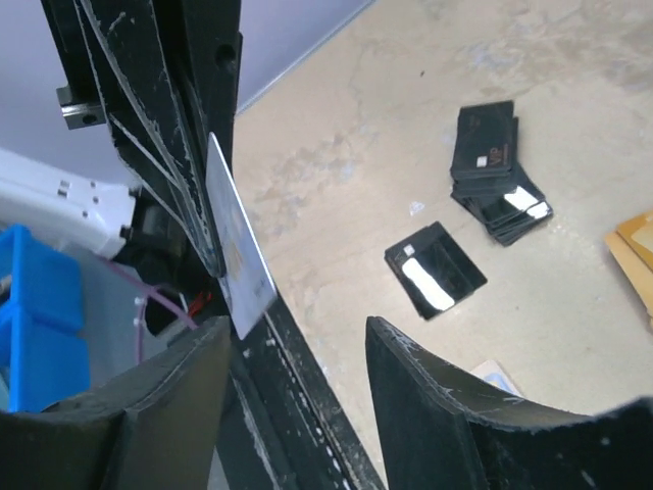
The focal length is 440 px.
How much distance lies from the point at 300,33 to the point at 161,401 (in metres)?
0.742

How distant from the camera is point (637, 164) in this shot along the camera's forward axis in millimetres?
413

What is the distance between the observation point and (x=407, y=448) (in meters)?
0.089

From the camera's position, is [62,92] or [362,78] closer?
[62,92]

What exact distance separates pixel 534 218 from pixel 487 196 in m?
0.048

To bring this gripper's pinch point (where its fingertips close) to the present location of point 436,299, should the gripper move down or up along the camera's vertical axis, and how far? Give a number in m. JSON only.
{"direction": "down", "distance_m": 0.025}

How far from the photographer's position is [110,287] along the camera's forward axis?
64.0cm

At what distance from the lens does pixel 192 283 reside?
526 mm

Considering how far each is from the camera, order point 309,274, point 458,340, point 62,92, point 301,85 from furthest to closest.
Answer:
point 301,85 → point 309,274 → point 458,340 → point 62,92

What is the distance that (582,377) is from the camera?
35.9 cm

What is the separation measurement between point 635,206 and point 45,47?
0.691m

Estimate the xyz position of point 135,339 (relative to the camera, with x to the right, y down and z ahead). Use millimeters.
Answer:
(-255, 126, 572)

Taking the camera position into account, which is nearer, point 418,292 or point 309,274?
point 418,292

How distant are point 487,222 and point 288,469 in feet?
0.993

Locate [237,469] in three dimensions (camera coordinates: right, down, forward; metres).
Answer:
(-0.090, 0.224, 0.433)

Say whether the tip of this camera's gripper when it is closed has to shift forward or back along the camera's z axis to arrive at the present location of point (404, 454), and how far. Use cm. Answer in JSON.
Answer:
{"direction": "back", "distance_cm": 5.6}

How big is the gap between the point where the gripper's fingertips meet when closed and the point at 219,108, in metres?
0.083

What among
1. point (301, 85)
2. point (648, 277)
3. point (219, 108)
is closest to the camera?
point (219, 108)

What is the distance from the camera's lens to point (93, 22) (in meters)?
0.133

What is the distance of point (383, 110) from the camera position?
57.2 centimetres

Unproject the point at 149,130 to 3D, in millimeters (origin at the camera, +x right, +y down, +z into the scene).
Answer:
(-62, -40, 152)

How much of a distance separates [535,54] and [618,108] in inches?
4.60

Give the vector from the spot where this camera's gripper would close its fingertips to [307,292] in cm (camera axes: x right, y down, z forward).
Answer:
(-1.1, 2.5, 35.3)

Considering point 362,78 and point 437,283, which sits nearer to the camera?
point 437,283

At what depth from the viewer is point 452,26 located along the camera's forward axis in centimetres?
58.5

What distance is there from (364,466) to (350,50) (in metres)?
0.543

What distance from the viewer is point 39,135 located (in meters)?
0.624
